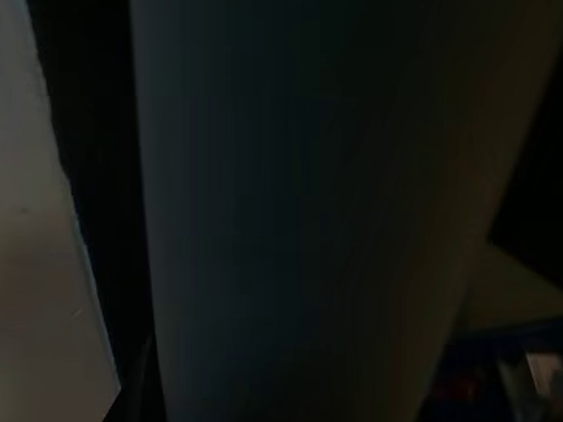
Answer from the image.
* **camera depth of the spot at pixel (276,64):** 4.3 centimeters
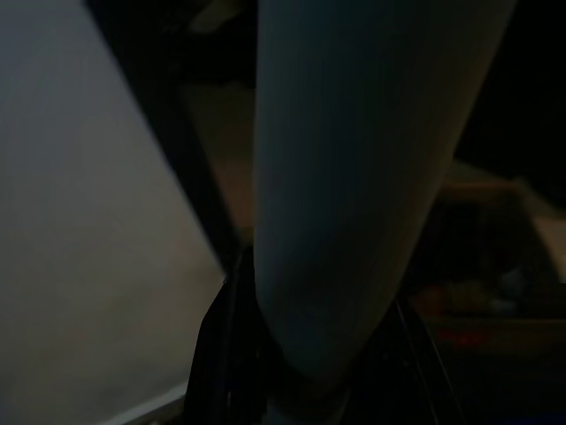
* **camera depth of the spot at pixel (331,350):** 6.7 centimeters
